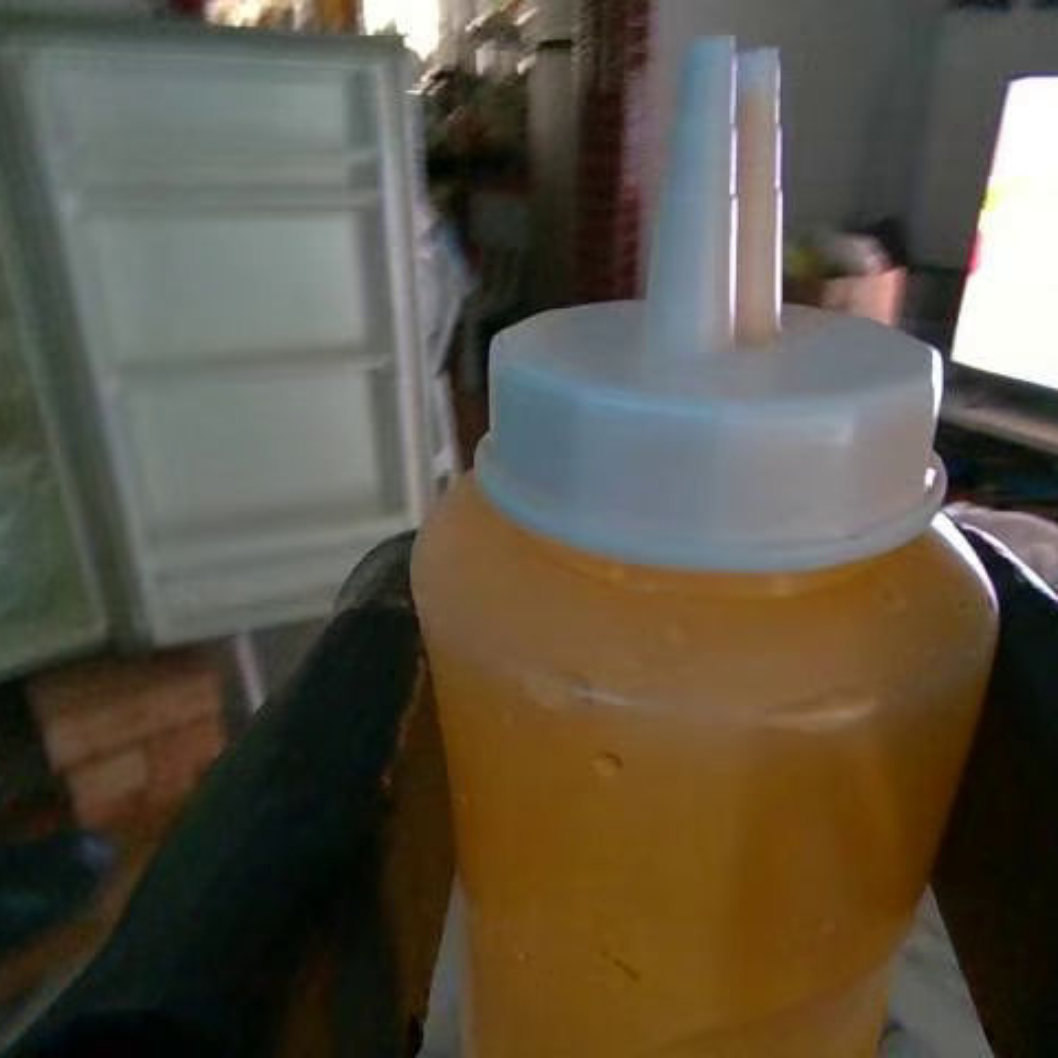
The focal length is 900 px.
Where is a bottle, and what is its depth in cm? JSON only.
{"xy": [708, 616], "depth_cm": 6.1}
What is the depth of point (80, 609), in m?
1.014
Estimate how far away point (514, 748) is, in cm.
6.4
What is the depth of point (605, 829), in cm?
6.5
